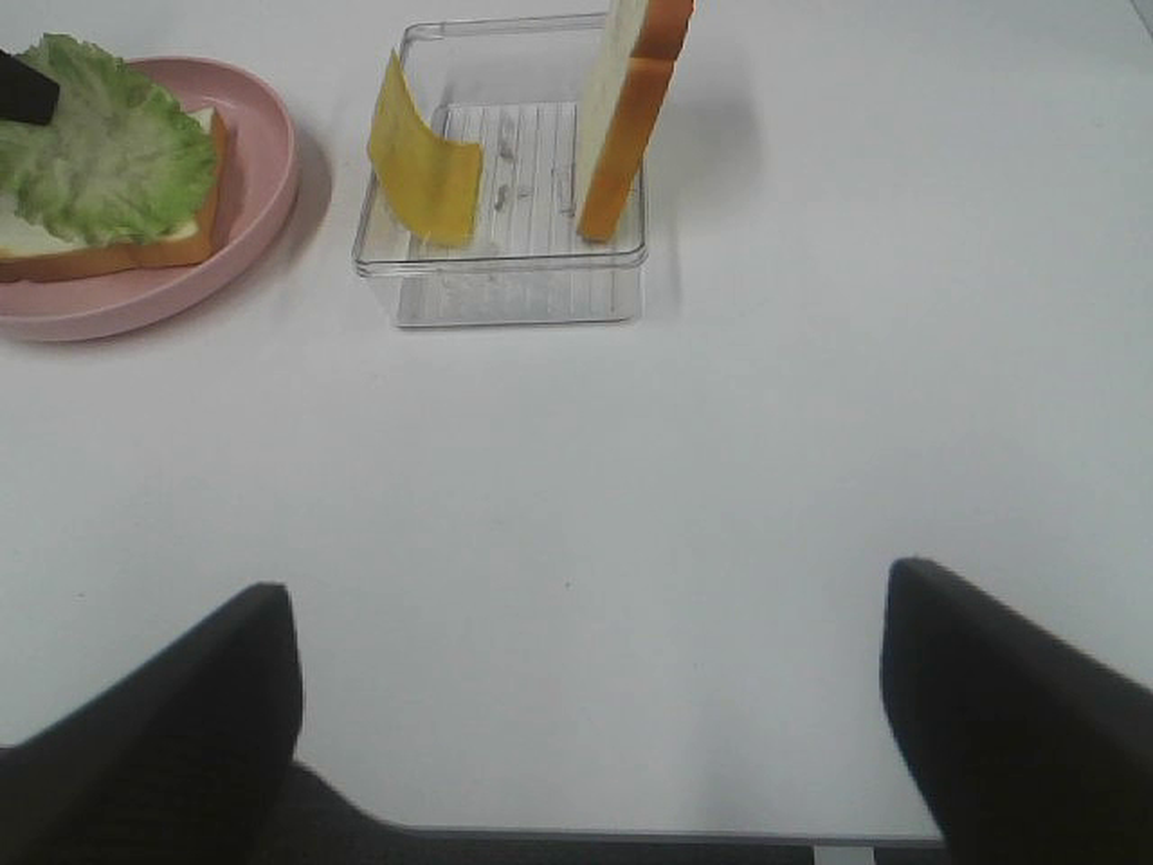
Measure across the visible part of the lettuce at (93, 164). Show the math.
Actual size ~ 9.6 cm
Opposite edges: (57, 236), (140, 72)
Size in pixels = sqrt((140 - 57)**2 + (236 - 72)**2) = 184 px
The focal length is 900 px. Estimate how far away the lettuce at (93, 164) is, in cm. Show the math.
Distance from the camera = focal length * actual size / size in pixels = 900 * 9.6 / 184 = 47.0 cm
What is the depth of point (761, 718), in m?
0.33
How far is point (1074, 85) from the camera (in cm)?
51.4
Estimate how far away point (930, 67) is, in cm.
53.3
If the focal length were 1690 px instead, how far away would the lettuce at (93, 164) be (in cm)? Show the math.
Distance from the camera = focal length * actual size / size in pixels = 1690 * 9.6 / 184 = 88.2 cm
